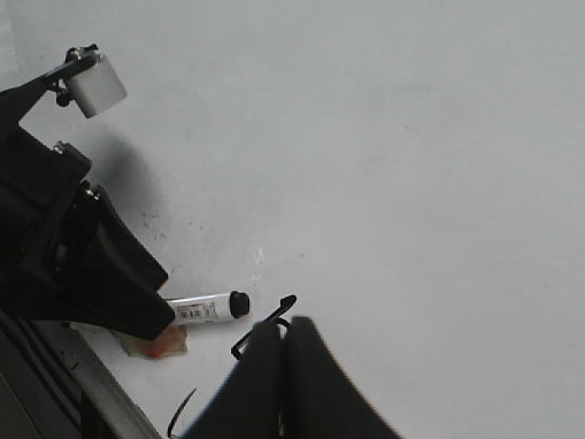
- what depth is the point at column 164, row 386 at
[inches] Reply in plain English.
- Roughly 13.5 in.
- what depth is the point at column 179, row 376 at
[inches] Reply in plain English.
- Roughly 13.4 in.
- what depth is the point at column 409, row 36 at
[inches] Reply in plain English.
- Roughly 13.5 in.
